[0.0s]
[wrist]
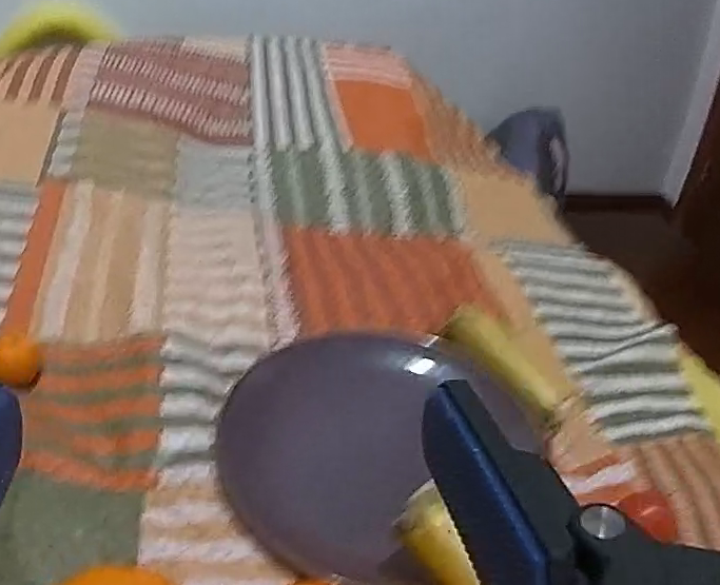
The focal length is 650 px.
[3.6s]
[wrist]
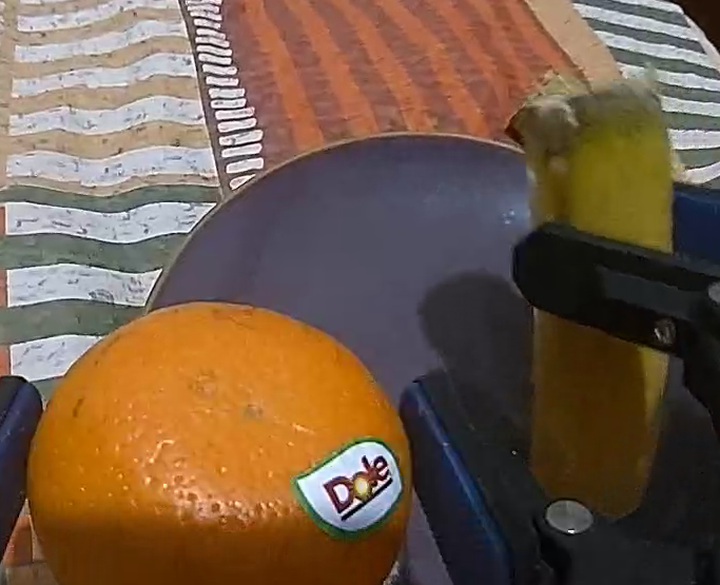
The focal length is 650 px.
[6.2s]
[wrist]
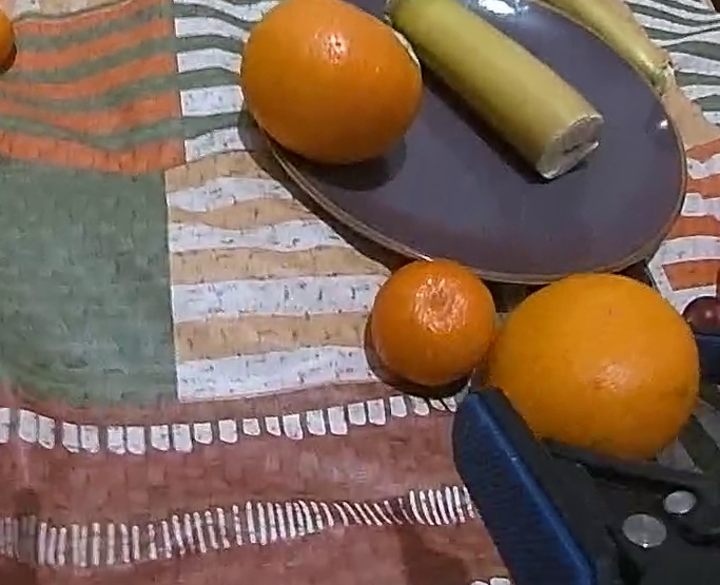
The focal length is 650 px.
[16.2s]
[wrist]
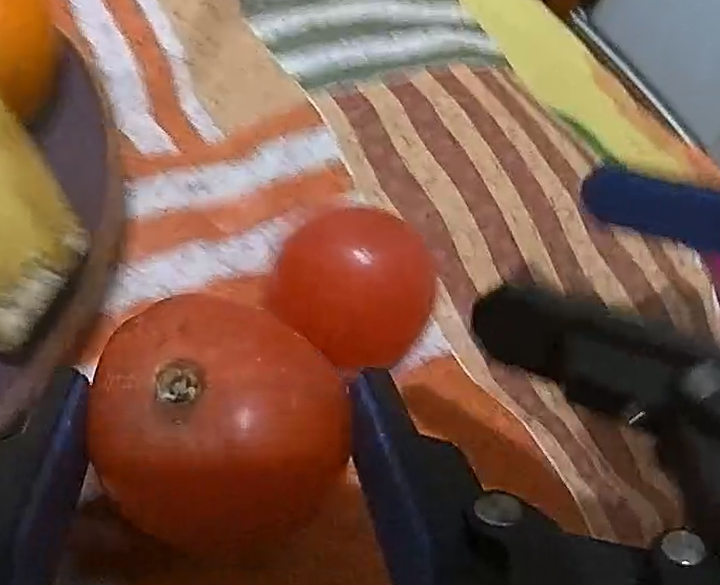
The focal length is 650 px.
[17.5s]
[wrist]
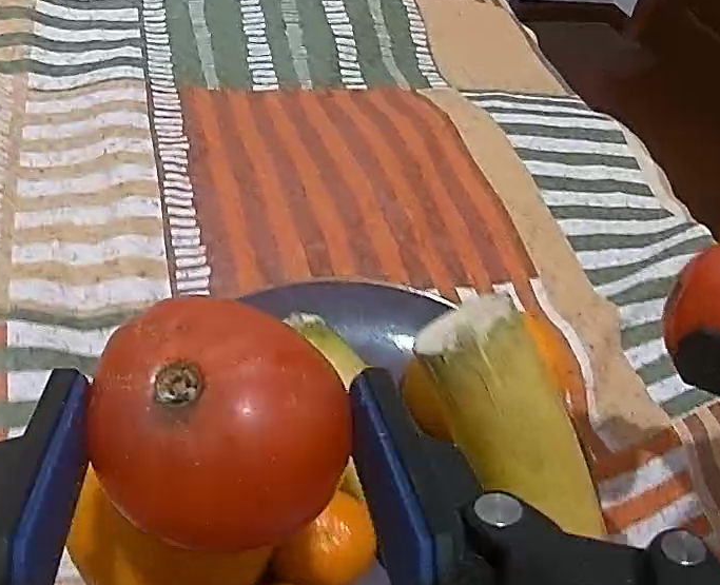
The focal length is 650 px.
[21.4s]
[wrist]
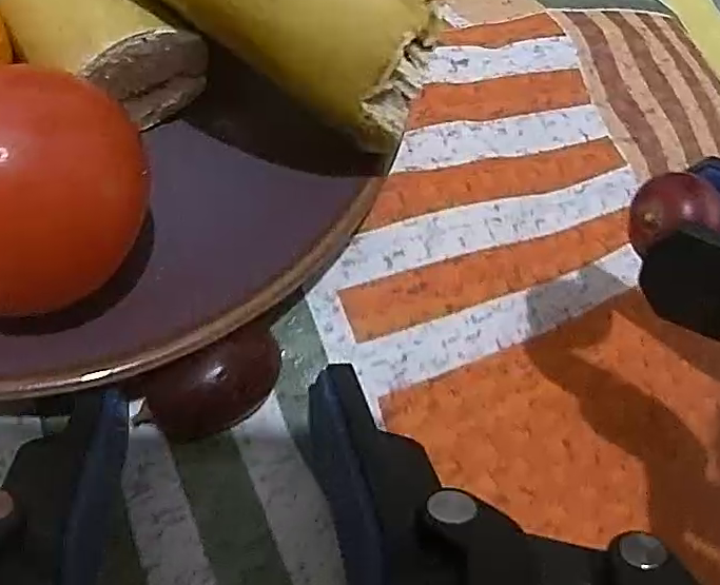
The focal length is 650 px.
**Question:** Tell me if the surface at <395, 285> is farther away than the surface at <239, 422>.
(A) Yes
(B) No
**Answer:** A

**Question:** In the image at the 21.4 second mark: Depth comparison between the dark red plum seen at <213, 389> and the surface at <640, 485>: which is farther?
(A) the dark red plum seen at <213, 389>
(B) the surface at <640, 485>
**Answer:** B

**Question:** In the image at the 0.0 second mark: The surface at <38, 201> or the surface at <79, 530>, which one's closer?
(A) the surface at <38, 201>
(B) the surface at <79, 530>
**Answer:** B

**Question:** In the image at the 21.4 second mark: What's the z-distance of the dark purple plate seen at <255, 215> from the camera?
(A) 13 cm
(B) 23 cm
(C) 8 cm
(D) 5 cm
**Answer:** A

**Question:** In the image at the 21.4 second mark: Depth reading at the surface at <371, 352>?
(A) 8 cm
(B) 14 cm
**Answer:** B

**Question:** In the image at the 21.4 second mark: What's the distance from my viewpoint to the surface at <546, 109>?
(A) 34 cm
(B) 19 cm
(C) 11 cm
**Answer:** B

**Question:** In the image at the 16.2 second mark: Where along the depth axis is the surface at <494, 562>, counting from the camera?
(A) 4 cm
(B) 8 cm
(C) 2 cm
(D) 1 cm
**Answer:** B

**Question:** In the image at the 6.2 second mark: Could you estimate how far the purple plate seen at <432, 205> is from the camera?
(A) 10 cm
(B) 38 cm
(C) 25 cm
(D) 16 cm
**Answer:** C

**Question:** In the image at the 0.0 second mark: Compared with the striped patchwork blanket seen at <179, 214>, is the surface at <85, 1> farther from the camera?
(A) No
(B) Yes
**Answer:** B

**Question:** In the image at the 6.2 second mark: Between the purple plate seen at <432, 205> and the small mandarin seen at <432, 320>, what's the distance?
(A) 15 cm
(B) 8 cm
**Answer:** B

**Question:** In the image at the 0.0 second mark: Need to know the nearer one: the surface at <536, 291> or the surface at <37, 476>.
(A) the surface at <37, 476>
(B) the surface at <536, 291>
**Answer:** A

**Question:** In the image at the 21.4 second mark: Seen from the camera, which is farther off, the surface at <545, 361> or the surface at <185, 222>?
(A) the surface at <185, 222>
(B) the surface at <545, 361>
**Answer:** B

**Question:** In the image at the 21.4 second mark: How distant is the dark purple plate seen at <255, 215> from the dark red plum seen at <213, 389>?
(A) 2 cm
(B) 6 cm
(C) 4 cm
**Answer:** C

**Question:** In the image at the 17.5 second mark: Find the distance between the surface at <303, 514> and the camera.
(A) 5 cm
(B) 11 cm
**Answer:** B

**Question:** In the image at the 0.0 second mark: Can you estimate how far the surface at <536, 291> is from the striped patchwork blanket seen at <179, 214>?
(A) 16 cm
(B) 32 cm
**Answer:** B

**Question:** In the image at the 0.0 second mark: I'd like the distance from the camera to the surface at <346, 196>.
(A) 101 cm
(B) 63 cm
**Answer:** B

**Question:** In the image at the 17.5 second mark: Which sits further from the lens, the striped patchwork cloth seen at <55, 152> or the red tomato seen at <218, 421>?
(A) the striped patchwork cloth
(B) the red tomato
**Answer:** A

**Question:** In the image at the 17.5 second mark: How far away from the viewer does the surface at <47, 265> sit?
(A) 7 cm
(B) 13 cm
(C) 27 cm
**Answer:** C

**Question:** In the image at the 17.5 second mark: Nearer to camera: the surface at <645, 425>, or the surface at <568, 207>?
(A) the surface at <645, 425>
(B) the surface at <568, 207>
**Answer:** A

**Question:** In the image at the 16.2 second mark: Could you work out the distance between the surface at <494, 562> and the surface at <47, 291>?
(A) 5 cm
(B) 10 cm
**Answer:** B

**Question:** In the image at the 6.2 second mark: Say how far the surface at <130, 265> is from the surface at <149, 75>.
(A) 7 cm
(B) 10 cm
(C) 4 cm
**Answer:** B

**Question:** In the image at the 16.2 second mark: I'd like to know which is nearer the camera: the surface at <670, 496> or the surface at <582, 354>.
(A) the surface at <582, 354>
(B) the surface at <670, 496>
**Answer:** A

